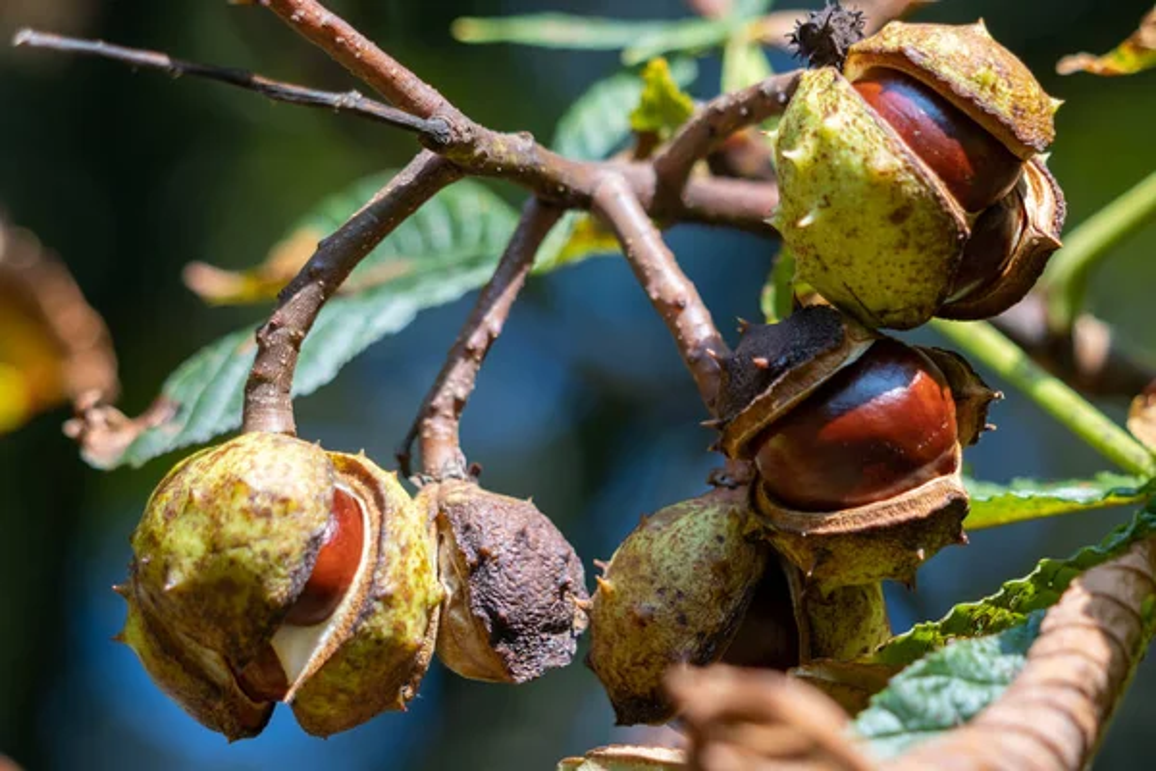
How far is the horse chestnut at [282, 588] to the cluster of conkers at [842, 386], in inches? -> Just about 3.6in.
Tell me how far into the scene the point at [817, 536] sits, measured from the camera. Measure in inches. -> About 12.1in.
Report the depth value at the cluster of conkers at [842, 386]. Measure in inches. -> Depth: 12.2in.
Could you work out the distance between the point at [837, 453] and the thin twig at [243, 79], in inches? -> Estimated: 4.2in.
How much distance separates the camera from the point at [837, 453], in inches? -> Around 12.1in.
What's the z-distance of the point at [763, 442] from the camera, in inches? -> The depth is 12.4in.
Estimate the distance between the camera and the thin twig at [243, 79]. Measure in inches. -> It's about 11.6in away.
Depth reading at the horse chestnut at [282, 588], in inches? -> Around 11.9in.
